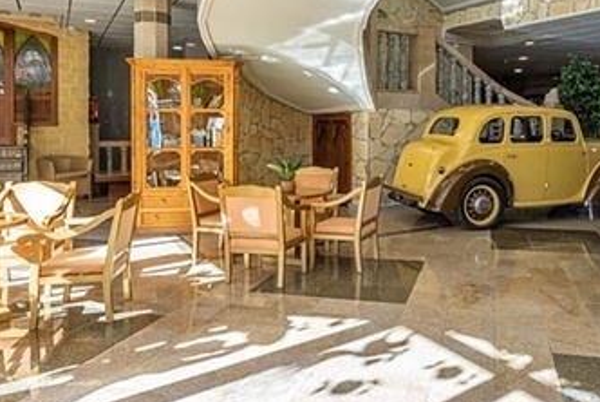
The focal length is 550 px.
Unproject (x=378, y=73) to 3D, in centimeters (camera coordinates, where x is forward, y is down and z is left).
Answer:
(845, -201, -124)

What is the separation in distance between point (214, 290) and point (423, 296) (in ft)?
5.28

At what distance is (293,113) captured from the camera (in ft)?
32.0

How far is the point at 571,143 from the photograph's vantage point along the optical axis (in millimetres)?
6874

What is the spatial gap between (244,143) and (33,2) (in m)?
3.72

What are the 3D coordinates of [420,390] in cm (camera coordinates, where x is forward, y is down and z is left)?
(274, 90, -59)

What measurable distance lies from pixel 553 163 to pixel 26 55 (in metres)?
9.01

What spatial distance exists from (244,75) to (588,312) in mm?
6301

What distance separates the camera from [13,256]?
420 cm

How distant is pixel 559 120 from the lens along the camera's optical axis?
22.4ft

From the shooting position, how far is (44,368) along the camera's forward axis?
3145mm

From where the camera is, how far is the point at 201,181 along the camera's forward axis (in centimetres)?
581

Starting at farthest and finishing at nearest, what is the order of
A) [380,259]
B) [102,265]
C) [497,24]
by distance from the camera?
[497,24]
[380,259]
[102,265]

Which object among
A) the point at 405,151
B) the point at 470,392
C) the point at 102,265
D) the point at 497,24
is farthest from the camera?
the point at 497,24

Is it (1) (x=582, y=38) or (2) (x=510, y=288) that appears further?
(1) (x=582, y=38)

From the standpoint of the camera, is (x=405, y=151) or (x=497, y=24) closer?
(x=405, y=151)

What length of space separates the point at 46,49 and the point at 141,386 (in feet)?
29.5

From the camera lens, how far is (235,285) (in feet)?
15.1

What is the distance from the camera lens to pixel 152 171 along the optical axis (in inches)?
279

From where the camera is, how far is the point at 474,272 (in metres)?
4.79

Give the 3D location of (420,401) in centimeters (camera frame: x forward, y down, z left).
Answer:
(264, 92, -57)

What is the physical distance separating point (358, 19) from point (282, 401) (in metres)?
4.97
